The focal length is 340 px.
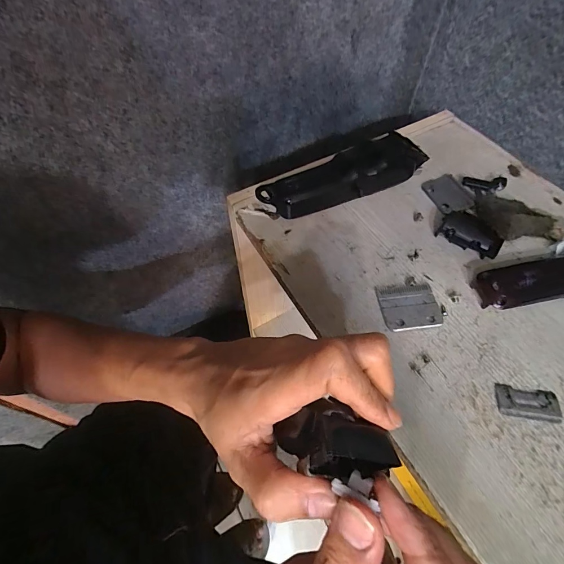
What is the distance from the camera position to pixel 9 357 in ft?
1.062

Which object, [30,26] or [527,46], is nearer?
[30,26]

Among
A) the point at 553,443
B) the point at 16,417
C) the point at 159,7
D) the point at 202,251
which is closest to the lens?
the point at 553,443

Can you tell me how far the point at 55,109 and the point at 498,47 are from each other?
46.6cm

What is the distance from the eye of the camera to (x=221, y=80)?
15.19 inches

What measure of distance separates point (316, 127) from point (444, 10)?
7.87 inches

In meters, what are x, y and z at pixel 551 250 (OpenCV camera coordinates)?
(0.243, -0.029, 0.309)

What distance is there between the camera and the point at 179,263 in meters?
0.577

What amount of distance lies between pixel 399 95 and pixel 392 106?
18 millimetres

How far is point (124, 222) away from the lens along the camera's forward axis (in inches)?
18.13

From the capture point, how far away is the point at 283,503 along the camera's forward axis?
0.155 metres

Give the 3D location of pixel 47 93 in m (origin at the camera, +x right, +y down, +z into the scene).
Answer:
(-0.215, -0.173, 0.314)

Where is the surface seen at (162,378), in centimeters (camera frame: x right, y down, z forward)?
(-8.5, 6.9, 24.5)

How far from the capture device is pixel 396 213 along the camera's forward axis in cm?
33.9

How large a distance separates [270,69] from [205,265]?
33.2 centimetres

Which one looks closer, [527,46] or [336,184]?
[336,184]

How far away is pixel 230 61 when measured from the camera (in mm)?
375

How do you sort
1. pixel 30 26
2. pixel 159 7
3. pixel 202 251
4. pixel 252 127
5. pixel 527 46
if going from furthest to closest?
1. pixel 202 251
2. pixel 252 127
3. pixel 527 46
4. pixel 159 7
5. pixel 30 26

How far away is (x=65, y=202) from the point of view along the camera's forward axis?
0.396 metres

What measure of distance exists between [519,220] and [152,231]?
440 millimetres

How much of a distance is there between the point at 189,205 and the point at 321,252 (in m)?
0.265

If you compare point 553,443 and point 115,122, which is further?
point 115,122

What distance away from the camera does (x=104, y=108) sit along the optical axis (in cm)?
34.8
